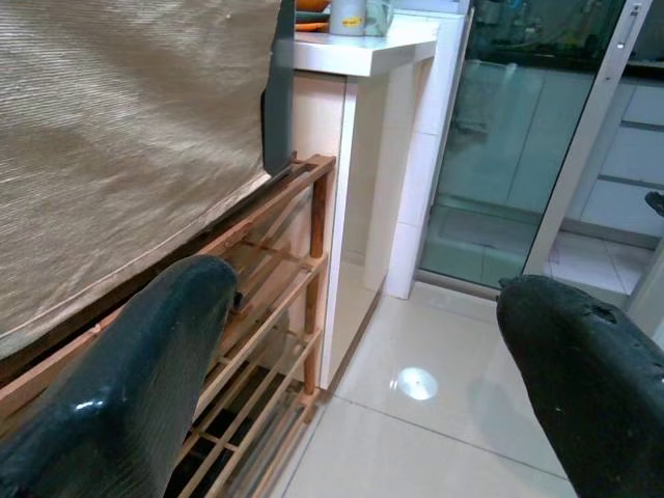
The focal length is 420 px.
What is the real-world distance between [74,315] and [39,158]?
0.383 feet

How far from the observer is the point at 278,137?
51.5 centimetres

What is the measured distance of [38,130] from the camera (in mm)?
238

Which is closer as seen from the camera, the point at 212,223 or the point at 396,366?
the point at 212,223

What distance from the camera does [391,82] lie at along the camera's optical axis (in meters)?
0.796

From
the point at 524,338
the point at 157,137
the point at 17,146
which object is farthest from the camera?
the point at 157,137

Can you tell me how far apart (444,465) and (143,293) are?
98.2 cm

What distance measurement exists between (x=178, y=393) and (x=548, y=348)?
70 millimetres

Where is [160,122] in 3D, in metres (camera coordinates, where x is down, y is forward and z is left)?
(-0.093, 0.321, 0.130)

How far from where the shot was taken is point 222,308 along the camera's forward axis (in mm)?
97

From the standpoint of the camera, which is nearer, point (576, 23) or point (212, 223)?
point (212, 223)

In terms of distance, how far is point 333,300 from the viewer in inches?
32.74

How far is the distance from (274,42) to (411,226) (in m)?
0.854

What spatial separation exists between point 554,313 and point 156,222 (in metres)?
0.325

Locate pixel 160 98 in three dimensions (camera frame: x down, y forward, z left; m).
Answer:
(-0.111, 0.316, 0.128)

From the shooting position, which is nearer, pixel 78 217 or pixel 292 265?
pixel 78 217

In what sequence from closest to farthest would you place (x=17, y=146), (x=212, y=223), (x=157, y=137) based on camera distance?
(x=17, y=146), (x=157, y=137), (x=212, y=223)

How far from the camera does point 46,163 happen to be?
248 millimetres

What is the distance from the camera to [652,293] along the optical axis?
1151 millimetres

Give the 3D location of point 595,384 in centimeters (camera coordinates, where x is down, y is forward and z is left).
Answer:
(2.3, 6.9, -4.4)

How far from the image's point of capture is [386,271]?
128.5 cm

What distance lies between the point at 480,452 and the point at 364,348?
37.1cm

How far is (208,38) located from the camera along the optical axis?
13.39 inches
